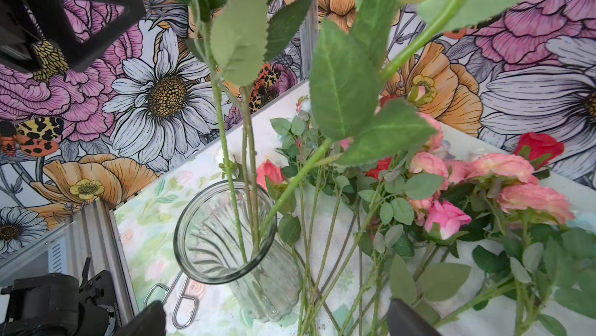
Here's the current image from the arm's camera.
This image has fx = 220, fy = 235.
**Question:** tool tip to the stem at pixel (x=454, y=4), distance please
Measure in centimetres. Roughly is fine.
**Answer:** Distance from the claw tips to the stem at pixel (x=454, y=4) is estimated at 13 cm.

